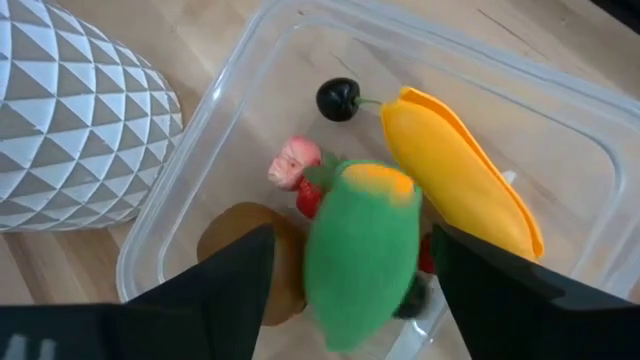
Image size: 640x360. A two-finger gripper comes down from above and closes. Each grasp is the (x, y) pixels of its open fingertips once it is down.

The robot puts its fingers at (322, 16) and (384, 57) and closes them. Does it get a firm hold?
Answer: No

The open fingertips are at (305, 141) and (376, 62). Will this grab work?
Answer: Yes

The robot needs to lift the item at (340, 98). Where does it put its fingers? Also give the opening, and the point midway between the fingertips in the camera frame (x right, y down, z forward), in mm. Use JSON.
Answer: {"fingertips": [[310, 127], [377, 82]], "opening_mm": 48, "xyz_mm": [10, -45, 193]}

